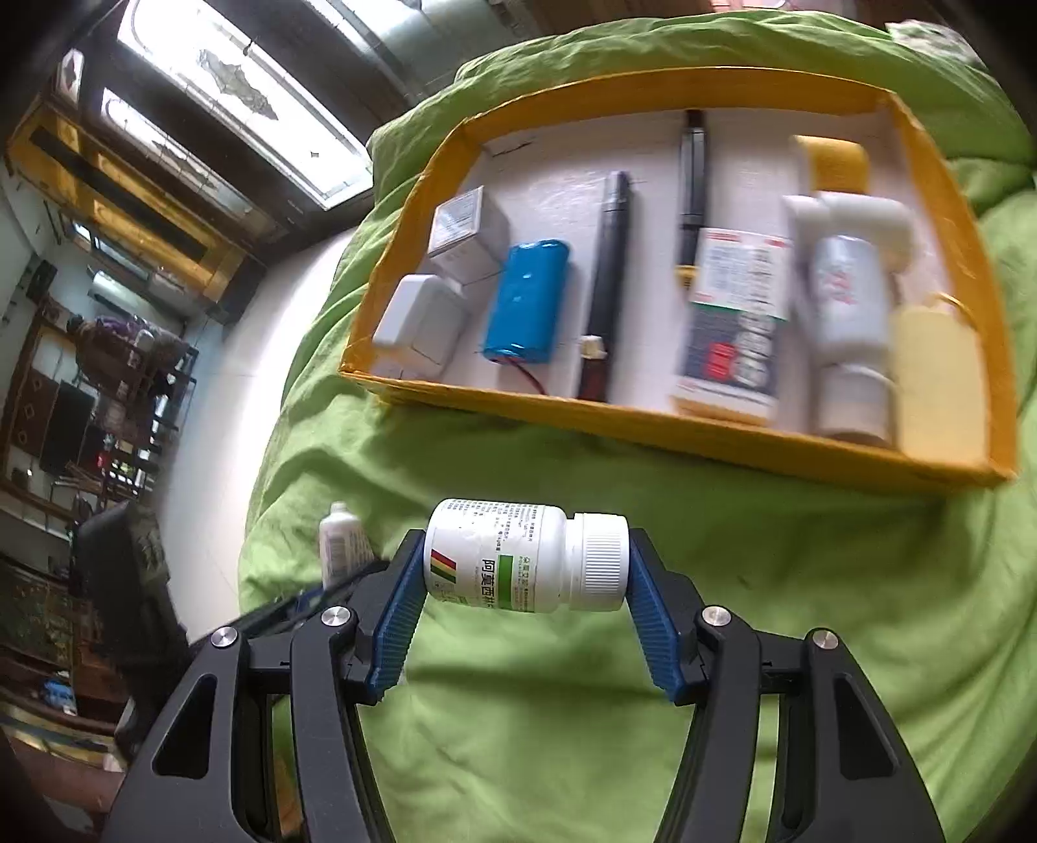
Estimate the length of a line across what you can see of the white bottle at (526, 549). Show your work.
Actual span ≈ 3.0 cm
Opposite edges: (522, 611), (530, 504)
Span in pixels = √((530 - 522)² + (611 - 504)²) = 107 px
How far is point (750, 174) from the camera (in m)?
0.15
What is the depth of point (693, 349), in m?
0.12
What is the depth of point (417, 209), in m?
0.23
